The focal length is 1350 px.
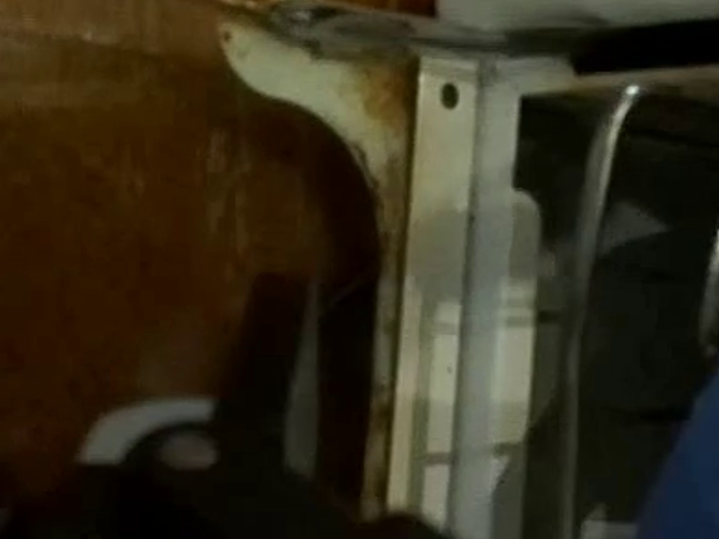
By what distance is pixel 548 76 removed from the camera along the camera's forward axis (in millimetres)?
211

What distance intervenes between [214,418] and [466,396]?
99 mm

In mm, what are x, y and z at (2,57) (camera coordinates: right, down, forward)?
(-54, -32, 206)

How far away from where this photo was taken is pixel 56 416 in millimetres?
214

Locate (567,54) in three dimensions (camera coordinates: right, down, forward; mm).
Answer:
(33, -34, 208)

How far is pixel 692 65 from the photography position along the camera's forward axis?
0.192m

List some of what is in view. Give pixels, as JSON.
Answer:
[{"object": "roasting rack", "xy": [585, 339]}]

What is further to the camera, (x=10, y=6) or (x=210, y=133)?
(x=210, y=133)

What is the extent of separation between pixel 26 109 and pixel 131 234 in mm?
27

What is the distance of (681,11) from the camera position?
187mm

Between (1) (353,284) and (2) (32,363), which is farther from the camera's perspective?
(1) (353,284)

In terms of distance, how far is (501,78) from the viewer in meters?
0.213

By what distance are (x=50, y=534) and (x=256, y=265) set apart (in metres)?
0.125

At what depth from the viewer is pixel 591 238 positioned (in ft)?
0.723

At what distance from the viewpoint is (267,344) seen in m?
0.139

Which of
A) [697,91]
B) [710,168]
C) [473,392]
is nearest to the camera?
[697,91]

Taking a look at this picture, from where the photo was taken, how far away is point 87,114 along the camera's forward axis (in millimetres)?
215
